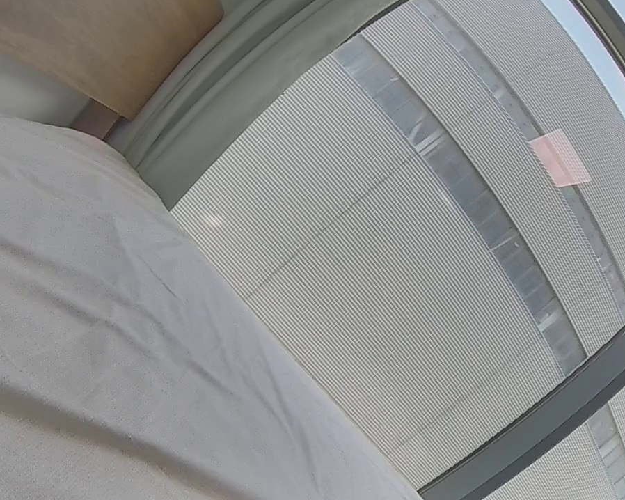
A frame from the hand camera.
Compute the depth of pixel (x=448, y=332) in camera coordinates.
1104mm

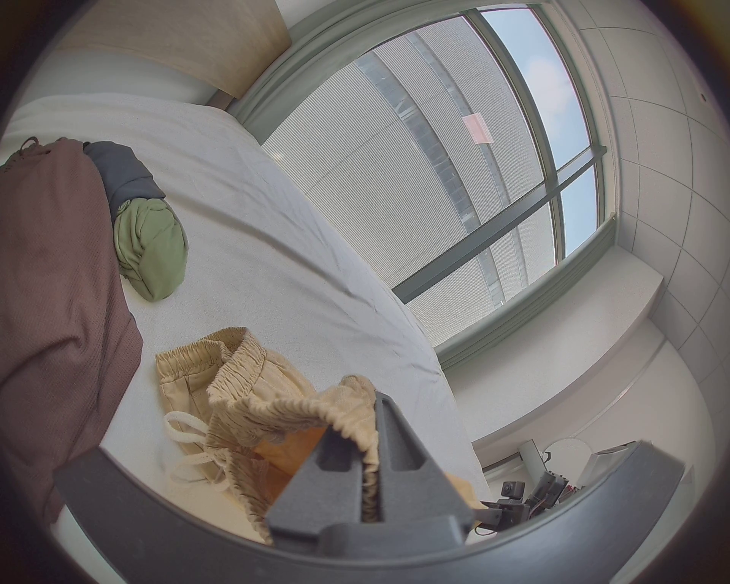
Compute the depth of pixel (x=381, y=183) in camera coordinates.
1097mm

